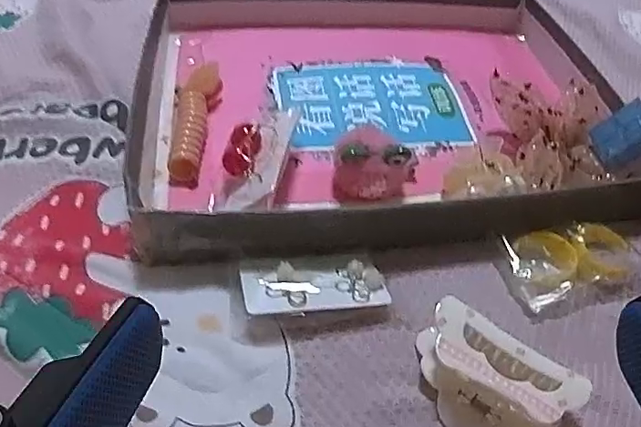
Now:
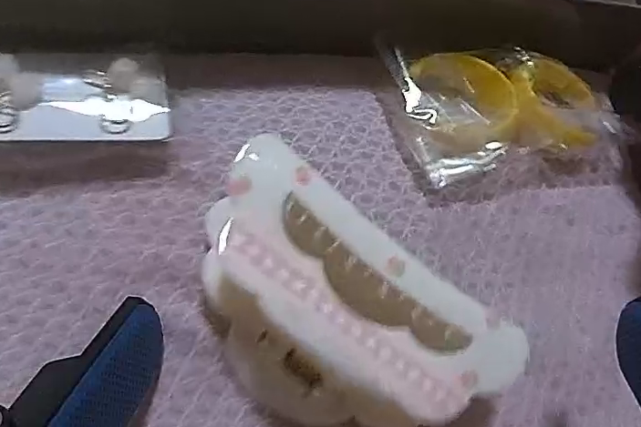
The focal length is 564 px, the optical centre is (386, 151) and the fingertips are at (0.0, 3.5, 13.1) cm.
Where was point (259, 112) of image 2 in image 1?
[431, 282]
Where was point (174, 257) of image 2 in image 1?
[401, 363]
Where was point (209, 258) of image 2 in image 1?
[424, 360]
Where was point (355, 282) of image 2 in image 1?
[500, 362]
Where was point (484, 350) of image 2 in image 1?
[568, 388]
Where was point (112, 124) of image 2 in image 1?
[359, 297]
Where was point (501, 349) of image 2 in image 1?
[576, 387]
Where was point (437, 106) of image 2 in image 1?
[530, 266]
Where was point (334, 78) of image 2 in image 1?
[468, 256]
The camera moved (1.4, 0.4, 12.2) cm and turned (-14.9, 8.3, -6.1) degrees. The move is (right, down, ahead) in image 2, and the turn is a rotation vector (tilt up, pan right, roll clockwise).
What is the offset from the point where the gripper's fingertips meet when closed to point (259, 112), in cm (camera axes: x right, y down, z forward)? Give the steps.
In image 1: (431, 282)
Lens distortion: small
Corrected for the turn = (431, 282) rotated by (14.9, -8.3, 6.1) degrees = (343, 133)
Disparity in x = 343 - 259 = 84 px
Pixels from centre = 343 - 386 = -43 px
Depth = (focal length · move right - pixels from centre · move ahead) / disparity = (564 · 1.4 - (-43) · 12.2) / 84 = (789.6 - (-524.6)) / 84 = 1314.2 / 84 = 15.6 cm
Right of the camera = (x - centre x) · depth / focal length = (259 - 386) · 15.6 / 564 = -3.5 cm
Down from the camera = (y - centre y) · depth / focal length = (112 - 151) · 15.6 / 564 = -1.1 cm
From the fingertips = (right, down, depth) - fingertips = (-3.5, -1.1, 15.6) - (0.0, 3.5, 13.1) = (-3.5, -4.6, 2.5) cm
Is that point where the fingertips would close? no
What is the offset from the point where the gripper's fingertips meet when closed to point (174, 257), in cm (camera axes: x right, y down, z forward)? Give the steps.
In image 1: (401, 363)
Lens distortion: too large to triangulate
Estimated depth ≈ 12.1 cm
Right of the camera ≈ -4.8 cm
Down from the camera ≈ 2.4 cm
From the fingertips = (right, down, depth) - fingertips = (-4.8, 2.4, 12.1) - (0.0, 3.5, 13.1) = (-4.8, -1.1, -1.0) cm
Is that point where the fingertips would close? maybe
